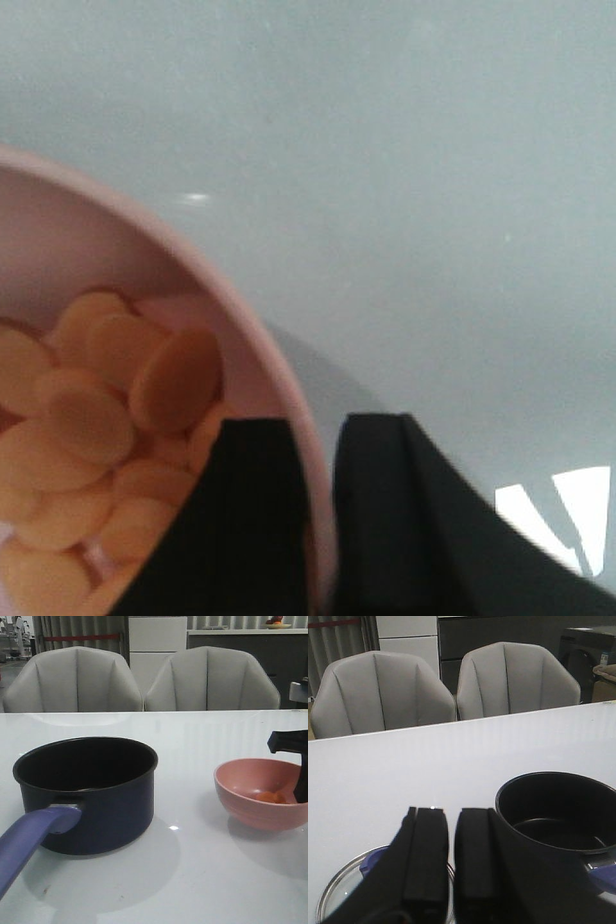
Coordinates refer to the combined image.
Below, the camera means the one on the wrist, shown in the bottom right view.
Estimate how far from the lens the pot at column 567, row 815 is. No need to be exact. 50 cm.
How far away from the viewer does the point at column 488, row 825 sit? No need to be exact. 11 cm.
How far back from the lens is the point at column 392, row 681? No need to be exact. 114 cm.
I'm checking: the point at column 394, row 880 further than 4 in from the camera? Nope.
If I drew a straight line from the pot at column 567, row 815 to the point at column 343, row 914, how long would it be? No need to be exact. 47 cm.
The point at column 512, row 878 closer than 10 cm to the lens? Yep.
